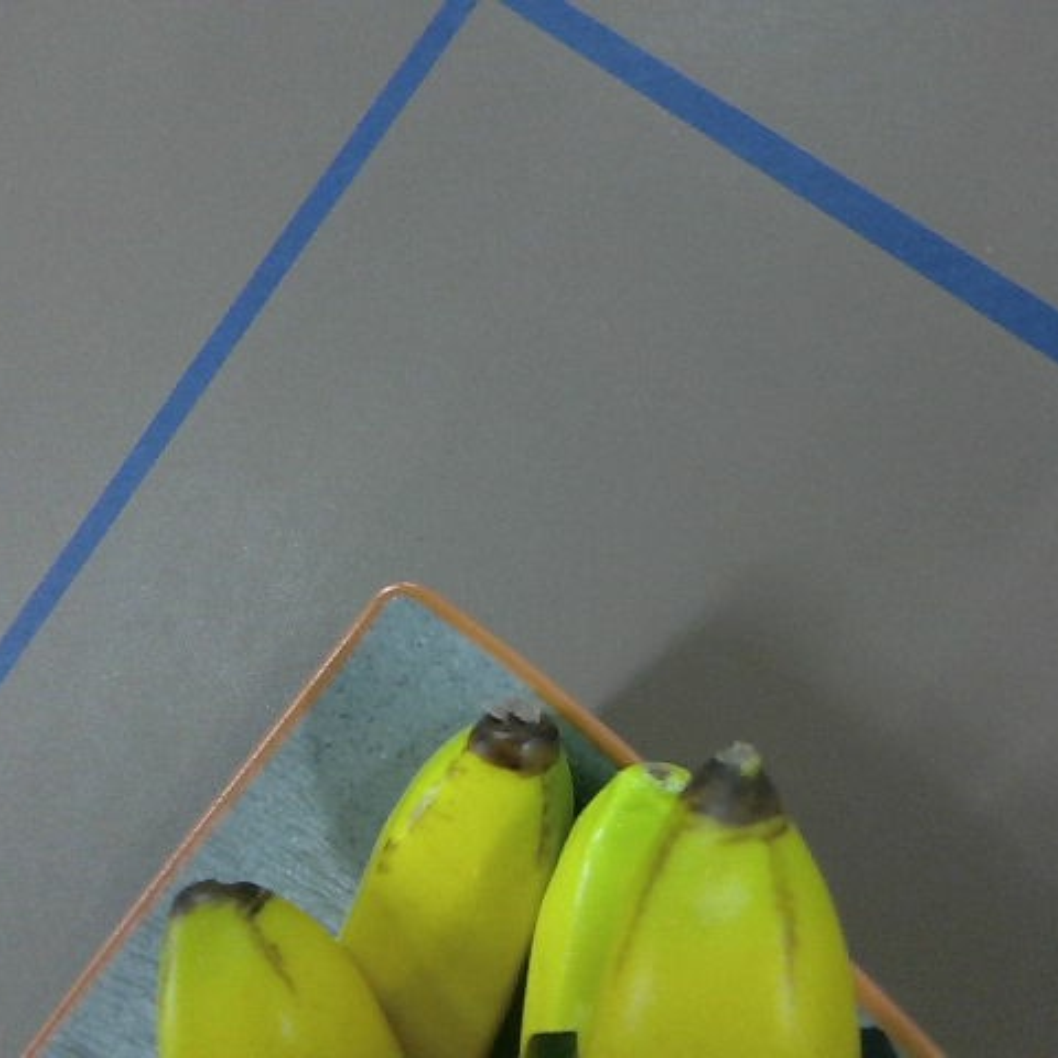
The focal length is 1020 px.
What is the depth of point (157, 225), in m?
0.34
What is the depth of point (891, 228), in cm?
25.4
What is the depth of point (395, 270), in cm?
30.3
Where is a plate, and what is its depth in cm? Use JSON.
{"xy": [417, 666], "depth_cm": 21.5}
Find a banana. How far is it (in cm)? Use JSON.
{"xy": [261, 981], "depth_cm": 16.6}
